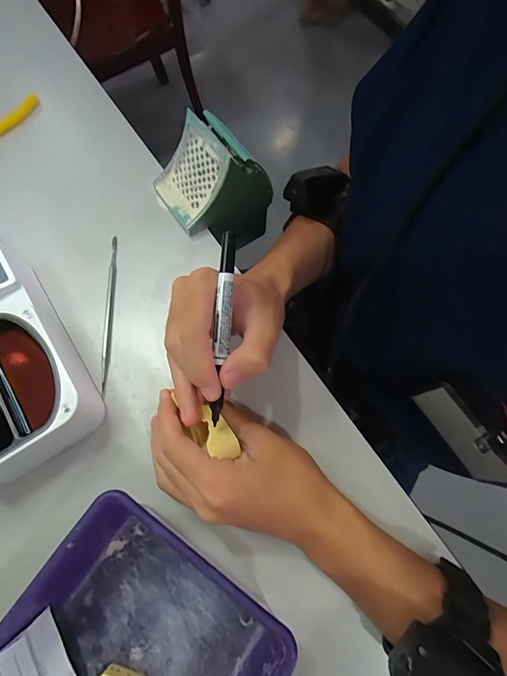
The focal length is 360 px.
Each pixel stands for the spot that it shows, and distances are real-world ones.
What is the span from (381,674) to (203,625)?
132 millimetres

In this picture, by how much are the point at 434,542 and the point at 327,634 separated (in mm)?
106

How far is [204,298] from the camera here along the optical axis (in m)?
0.237

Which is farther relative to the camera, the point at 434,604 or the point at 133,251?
the point at 133,251

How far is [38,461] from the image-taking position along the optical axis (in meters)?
0.307

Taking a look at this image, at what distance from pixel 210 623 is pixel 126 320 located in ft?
0.860

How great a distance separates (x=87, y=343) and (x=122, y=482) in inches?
5.24

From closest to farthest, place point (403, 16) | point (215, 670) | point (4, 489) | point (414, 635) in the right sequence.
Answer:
point (414, 635) → point (215, 670) → point (4, 489) → point (403, 16)

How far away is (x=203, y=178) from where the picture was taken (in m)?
0.362

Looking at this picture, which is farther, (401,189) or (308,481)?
(401,189)

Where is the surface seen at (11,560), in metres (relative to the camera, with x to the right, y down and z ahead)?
(-0.192, 0.176, 0.284)

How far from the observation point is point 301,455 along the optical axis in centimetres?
26.1

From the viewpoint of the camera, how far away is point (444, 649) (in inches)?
7.74

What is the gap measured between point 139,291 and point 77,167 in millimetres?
379

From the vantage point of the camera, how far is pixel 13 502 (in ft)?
0.982

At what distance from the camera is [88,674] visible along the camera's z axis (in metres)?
0.256

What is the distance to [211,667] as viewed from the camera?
0.846 ft

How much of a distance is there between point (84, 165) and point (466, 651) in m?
0.740

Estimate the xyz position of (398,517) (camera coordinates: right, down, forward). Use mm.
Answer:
(116, 144, 289)

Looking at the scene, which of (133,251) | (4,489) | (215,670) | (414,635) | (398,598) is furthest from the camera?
(133,251)

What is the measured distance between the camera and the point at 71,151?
0.570 m

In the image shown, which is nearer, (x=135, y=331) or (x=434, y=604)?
(x=434, y=604)

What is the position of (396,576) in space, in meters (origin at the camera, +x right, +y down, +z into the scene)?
(0.090, 0.151, 0.227)
